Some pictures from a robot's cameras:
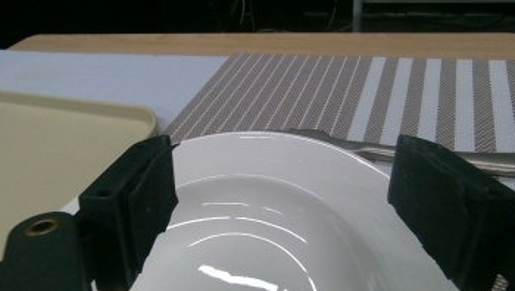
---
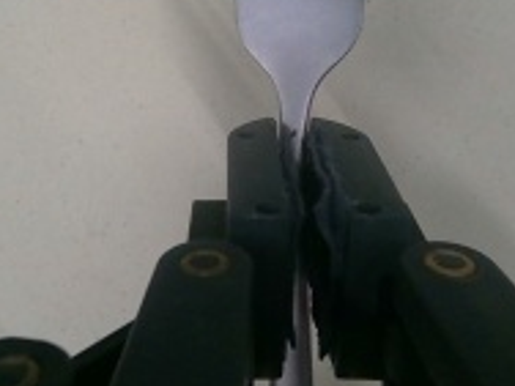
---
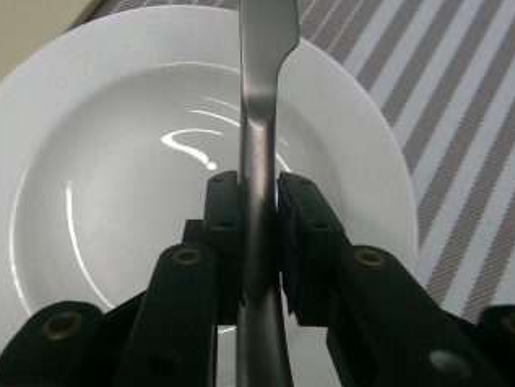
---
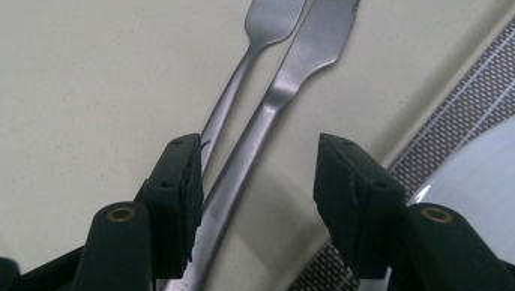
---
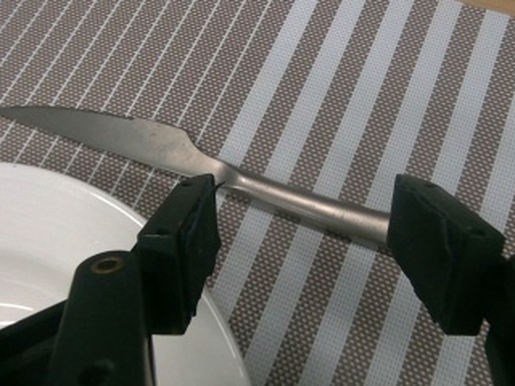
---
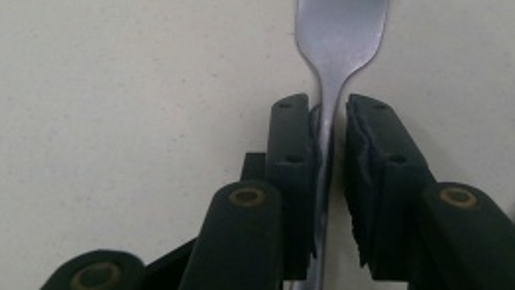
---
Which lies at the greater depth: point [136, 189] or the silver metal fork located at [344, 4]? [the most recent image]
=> point [136, 189]
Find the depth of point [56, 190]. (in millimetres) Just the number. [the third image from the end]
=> 130
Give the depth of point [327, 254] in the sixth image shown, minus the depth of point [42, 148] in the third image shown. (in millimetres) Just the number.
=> -59
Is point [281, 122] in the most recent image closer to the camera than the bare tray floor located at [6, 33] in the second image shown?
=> Yes.
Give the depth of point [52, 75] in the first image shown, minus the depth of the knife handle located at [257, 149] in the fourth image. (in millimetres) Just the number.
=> 279
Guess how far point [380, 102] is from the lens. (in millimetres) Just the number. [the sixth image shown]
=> 100
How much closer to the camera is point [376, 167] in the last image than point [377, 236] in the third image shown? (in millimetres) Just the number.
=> 93
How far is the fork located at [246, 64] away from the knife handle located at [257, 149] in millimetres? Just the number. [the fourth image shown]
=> 40
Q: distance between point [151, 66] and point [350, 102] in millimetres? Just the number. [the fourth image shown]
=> 89
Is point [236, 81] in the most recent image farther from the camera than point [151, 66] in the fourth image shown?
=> No.
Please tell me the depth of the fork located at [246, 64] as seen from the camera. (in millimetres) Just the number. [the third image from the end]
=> 143
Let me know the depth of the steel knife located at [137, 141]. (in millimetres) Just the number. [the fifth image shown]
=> 164
